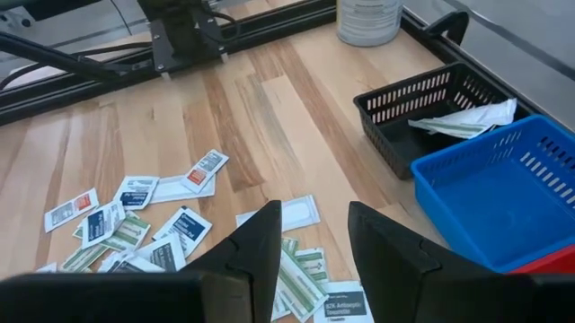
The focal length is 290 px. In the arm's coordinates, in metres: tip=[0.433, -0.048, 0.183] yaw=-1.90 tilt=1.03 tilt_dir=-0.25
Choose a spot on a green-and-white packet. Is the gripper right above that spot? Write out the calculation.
Green-and-white packet: at (302, 292)
Spot straight below the gripper: (328, 314)
Offset right in the picture: about -0.022 m
Offset up in the picture: about 0.019 m
Picture right, in the arm's axes = (cos(yaw), sin(yaw)) = (cos(-1.90), sin(-1.90)) = (-0.323, -0.946)
Picture up, in the arm's axes = (-sin(yaw), cos(yaw)) = (0.946, -0.323)
Move = offset right * picture right + offset up * picture up = -0.022 * (-0.323, -0.946) + 0.019 * (0.946, -0.323) = (0.025, 0.015) m
Target = tip + move = (0.433, -0.048) + (0.025, 0.015) = (0.458, -0.033) m
Length of the move = sqrt(0.025^2 + 0.015^2) = 0.029 m
Lined up (within 0.02 m)? 0.029 >= 0.02, so no
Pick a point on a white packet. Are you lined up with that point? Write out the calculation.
White packet: at (204, 170)
Spot straight below the gripper: (328, 314)
Offset right in the picture: about -0.144 m
Offset up in the picture: about 0.170 m
Picture right, in the arm's axes = (cos(yaw), sin(yaw)) = (cos(-1.90), sin(-1.90)) = (-0.323, -0.946)
Picture up, in the arm's axes = (-sin(yaw), cos(yaw)) = (0.946, -0.323)
Move = offset right * picture right + offset up * picture up = -0.144 * (-0.323, -0.946) + 0.170 * (0.946, -0.323) = (0.207, 0.081) m
Target = tip + move = (0.433, -0.048) + (0.207, 0.081) = (0.640, 0.033) m
Length of the move = sqrt(0.207^2 + 0.081^2) = 0.222 m
Lined up (within 0.02 m)? 0.222 >= 0.02, so no
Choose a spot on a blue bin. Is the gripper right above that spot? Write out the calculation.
Blue bin: at (496, 182)
Spot straight below the gripper: (328, 314)
Offset right in the picture: about 0.192 m
Offset up in the picture: about 0.123 m
Picture right, in the arm's axes = (cos(yaw), sin(yaw)) = (cos(-1.90), sin(-1.90)) = (-0.323, -0.946)
Picture up, in the arm's axes = (-sin(yaw), cos(yaw)) = (0.946, -0.323)
Move = offset right * picture right + offset up * picture up = 0.192 * (-0.323, -0.946) + 0.123 * (0.946, -0.323) = (0.054, -0.221) m
Target = tip + move = (0.433, -0.048) + (0.054, -0.221) = (0.487, -0.269) m
Length of the move = sqrt(0.054^2 + (-0.221)^2) = 0.228 m
Lined up (within 0.02 m)? 0.228 >= 0.02, so no
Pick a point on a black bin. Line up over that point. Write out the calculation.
Black bin: at (447, 90)
Spot straight below the gripper: (328, 314)
Offset right in the picture: about 0.178 m
Offset up in the picture: about 0.255 m
Picture right, in the arm's axes = (cos(yaw), sin(yaw)) = (cos(-1.90), sin(-1.90)) = (-0.323, -0.946)
Picture up, in the arm's axes = (-sin(yaw), cos(yaw)) = (0.946, -0.323)
Move = offset right * picture right + offset up * picture up = 0.178 * (-0.323, -0.946) + 0.255 * (0.946, -0.323) = (0.184, -0.251) m
Target = tip + move = (0.433, -0.048) + (0.184, -0.251) = (0.617, -0.299) m
Length of the move = sqrt(0.184^2 + (-0.251)^2) = 0.311 m
Lined up before the move (within 0.02 m)? 0.311 >= 0.02, so no
